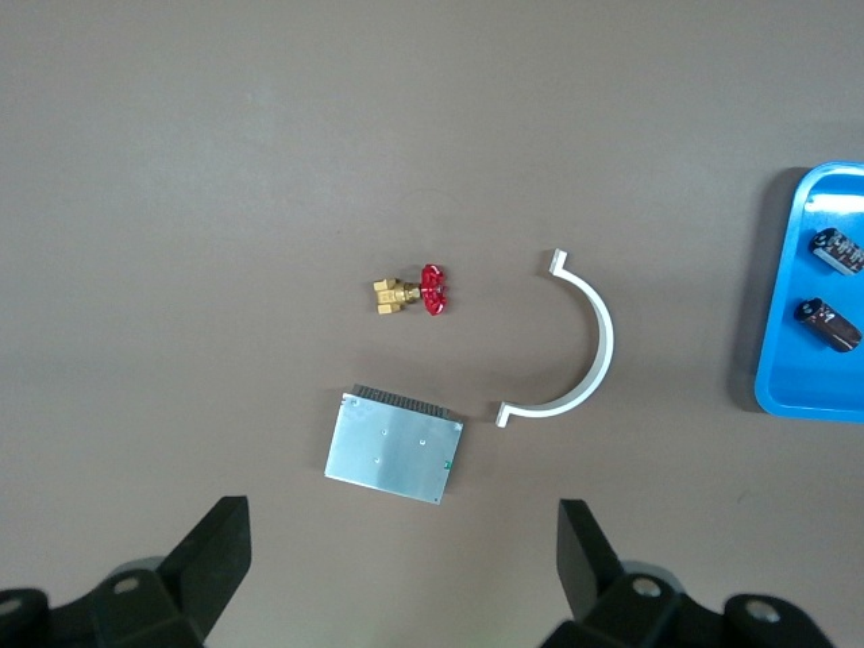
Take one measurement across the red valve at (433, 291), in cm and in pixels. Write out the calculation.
True span ≈ 5.0 cm
Opposite edges: (433, 265), (433, 315)
Span in pixels = 315 − 265 = 50 px
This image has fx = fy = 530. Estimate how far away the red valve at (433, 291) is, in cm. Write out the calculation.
Distance = focal length × true span / span in pixels = 530 × 5.0 / 50 = 53.0 cm
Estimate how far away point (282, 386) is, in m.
0.583
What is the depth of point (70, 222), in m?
0.548
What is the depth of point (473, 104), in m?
0.525
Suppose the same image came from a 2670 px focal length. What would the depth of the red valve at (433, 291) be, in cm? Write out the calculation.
Distance = focal length × true span / span in pixels = 2670 × 5.0 / 50 = 267.0 cm
